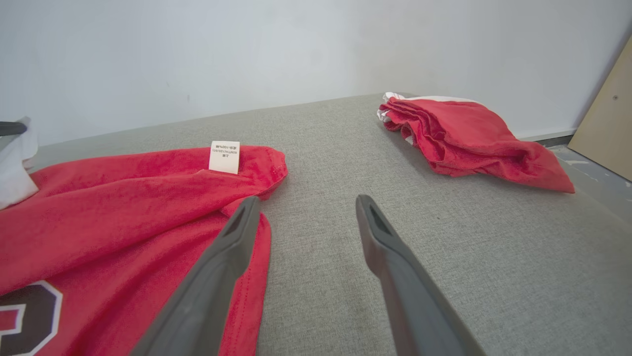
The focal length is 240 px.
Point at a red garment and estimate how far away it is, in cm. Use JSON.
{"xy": [108, 235], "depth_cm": 15.5}
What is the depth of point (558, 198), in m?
0.221
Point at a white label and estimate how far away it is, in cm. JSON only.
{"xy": [224, 149], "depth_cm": 22.5}
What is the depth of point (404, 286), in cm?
6.8
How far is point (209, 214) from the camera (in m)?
0.194
